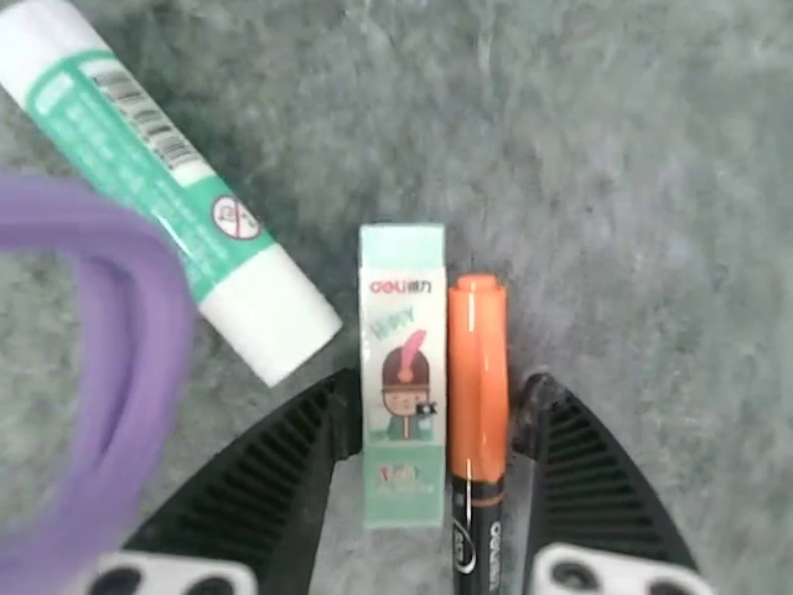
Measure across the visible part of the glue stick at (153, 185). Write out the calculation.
Real size ≈ 1.6 cm
Edge pixels: (129, 207), (196, 149)
Size in pixels = √((196 - 129)² + (207 - 149)²) = 89 px
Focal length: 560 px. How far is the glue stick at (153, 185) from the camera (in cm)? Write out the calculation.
Depth = focal length × real size / size in pixels = 560 × 1.6 / 89 = 10.1 cm
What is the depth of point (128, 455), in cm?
12.6
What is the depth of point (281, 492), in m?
0.094
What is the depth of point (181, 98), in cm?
12.0
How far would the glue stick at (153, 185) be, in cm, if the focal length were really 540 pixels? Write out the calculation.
Depth = focal length × real size / size in pixels = 540 × 1.6 / 89 = 9.7 cm
